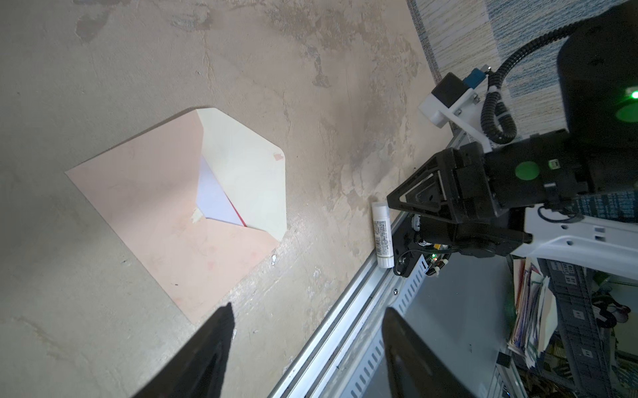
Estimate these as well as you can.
Please estimate how far the small white cylindrical tube lies ahead of the gripper tips along its pointing axis. In inches, please. Roughly is fine. 9
Where does the small white cylindrical tube sit laterally compared with the fingertips? In inches, please. Roughly is fine. right by 5
